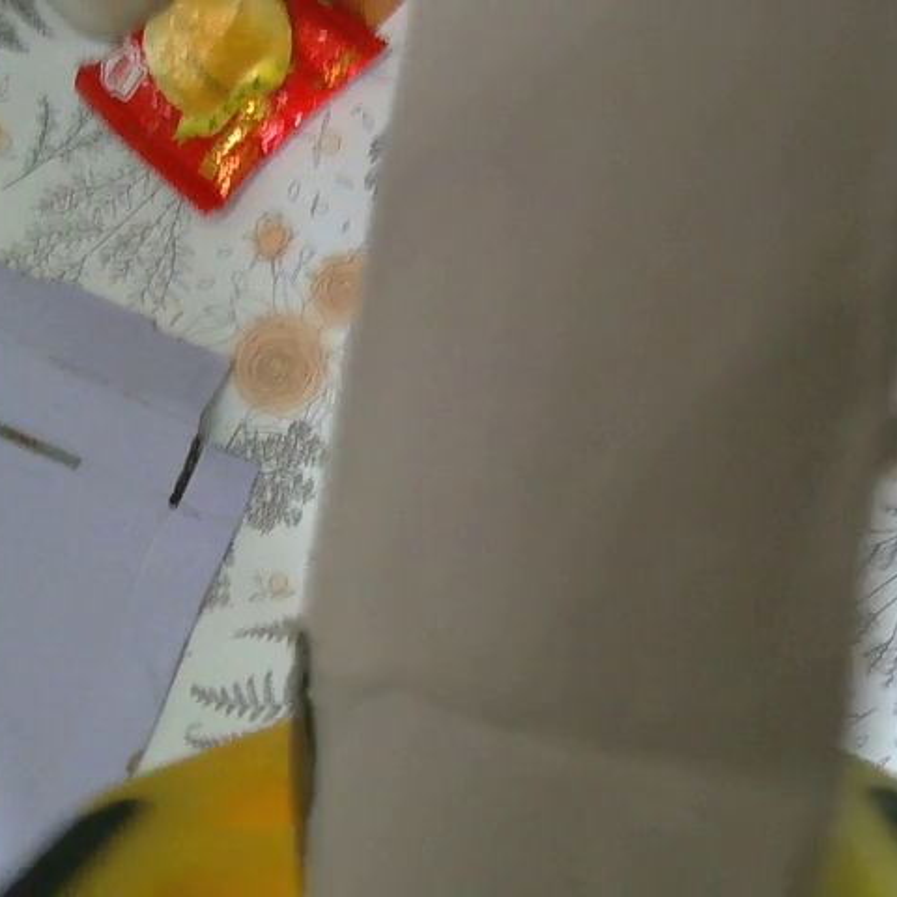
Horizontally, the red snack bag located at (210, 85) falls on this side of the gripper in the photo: left
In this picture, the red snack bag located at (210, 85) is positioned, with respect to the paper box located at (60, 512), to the right.
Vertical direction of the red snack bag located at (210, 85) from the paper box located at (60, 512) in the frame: up
